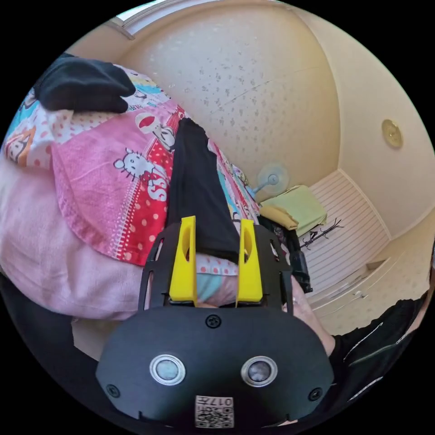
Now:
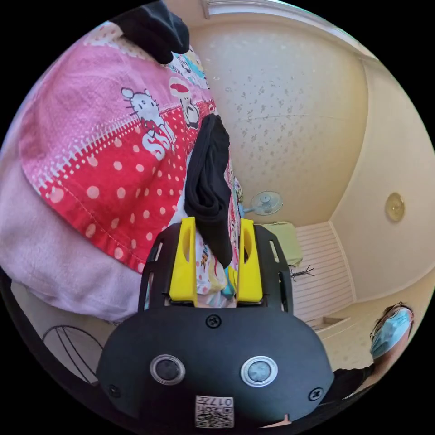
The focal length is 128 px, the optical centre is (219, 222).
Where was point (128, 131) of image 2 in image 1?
[138, 194]
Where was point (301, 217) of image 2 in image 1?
[310, 175]
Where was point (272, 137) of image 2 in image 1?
[249, 113]
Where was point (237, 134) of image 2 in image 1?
[215, 125]
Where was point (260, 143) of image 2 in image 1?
[241, 124]
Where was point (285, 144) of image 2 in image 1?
[263, 114]
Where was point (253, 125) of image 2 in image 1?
[226, 111]
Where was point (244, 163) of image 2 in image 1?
[235, 148]
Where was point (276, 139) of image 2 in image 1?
[254, 114]
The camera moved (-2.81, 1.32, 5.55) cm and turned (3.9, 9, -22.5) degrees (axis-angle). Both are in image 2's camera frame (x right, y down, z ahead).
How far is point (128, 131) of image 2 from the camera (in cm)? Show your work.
In image 1: (138, 194)
Lens distortion: too large to triangulate
Depth ~ 8.5 cm
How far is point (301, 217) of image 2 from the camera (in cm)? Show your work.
In image 1: (310, 175)
Lens distortion: too large to triangulate
Depth ~ 233.2 cm
